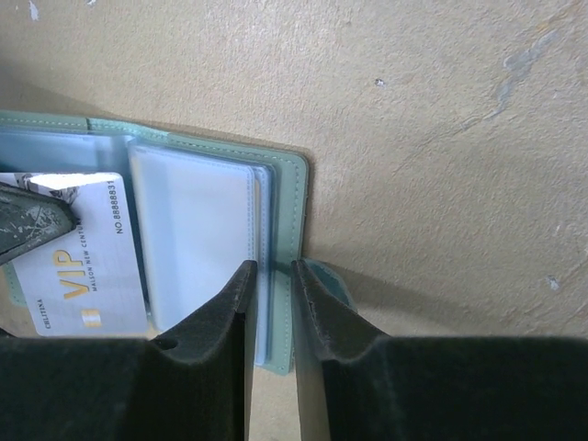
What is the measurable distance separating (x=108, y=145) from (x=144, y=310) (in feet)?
0.266

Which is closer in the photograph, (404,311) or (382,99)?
(382,99)

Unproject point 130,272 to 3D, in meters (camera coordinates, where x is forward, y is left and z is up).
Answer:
(0.180, 0.075, -0.024)

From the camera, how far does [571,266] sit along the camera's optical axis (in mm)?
118

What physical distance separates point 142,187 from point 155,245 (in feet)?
0.086

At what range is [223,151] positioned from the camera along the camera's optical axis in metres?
0.147

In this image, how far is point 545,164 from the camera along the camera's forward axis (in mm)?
111

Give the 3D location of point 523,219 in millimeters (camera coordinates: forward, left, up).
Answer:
(118, -67, 0)

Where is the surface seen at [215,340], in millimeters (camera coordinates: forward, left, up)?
(75, 15, -23)

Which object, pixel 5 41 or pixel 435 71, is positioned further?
pixel 5 41

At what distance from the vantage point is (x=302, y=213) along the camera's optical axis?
14.5cm

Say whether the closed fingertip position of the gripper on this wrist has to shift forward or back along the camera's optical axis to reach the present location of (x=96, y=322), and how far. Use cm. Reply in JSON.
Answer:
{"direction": "forward", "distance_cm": 4.1}

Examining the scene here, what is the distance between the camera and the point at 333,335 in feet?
0.258

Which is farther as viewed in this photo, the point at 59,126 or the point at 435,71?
the point at 59,126

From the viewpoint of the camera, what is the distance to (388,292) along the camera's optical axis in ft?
0.478

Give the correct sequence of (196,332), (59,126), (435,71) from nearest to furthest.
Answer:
(196,332) → (435,71) → (59,126)

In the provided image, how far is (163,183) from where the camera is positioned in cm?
15.4

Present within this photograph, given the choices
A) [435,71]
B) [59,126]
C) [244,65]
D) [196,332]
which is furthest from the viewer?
[59,126]

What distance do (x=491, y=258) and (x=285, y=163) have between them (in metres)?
0.073

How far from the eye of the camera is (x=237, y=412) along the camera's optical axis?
85 mm

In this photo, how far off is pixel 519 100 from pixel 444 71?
21mm

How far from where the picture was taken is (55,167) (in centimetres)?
16.6

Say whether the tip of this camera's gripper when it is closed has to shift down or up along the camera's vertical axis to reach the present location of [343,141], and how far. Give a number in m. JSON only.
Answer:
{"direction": "up", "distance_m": 0.043}

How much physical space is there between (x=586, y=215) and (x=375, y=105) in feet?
0.216

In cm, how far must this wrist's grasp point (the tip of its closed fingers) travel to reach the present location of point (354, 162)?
4.9

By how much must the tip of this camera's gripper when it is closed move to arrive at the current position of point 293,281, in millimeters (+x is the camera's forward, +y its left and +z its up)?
(-11, -8, -3)

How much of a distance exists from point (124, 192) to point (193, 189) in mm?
35
